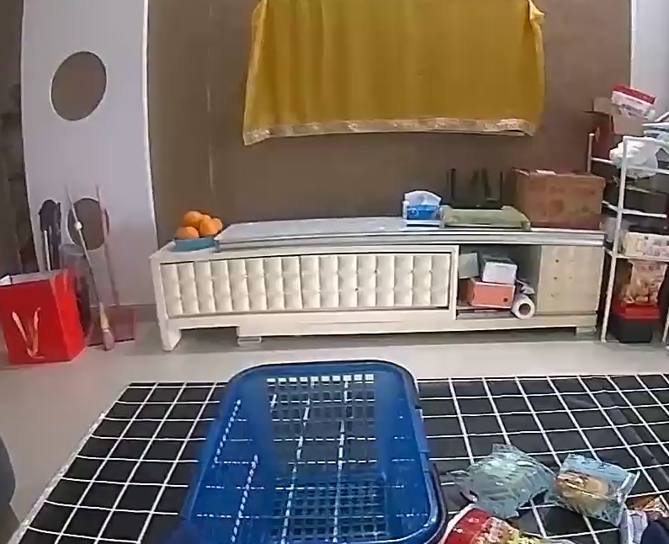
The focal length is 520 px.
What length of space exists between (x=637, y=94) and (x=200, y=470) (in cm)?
213.4

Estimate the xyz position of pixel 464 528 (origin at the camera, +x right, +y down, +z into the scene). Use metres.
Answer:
(0.114, 0.230, 0.414)

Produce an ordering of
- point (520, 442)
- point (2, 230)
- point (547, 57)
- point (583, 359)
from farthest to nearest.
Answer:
point (2, 230), point (547, 57), point (583, 359), point (520, 442)

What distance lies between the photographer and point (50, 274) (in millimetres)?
1858

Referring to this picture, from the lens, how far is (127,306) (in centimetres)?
227.7

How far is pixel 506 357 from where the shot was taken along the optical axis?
1.740m

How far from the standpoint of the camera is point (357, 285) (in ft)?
6.136

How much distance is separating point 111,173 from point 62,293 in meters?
0.569

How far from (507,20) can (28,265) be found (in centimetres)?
318.6

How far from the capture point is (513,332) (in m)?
1.944

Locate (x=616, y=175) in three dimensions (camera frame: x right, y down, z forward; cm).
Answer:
(103.3, -40.2, 171.8)

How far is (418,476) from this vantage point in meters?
0.354

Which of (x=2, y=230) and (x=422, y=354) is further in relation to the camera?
(x=2, y=230)

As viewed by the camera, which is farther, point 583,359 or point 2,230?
point 2,230

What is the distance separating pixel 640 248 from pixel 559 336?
482mm

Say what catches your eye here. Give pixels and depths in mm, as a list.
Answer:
- blue basket (317,509): 481 mm

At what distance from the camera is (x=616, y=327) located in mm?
1801

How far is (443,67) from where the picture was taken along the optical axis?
1.895 metres
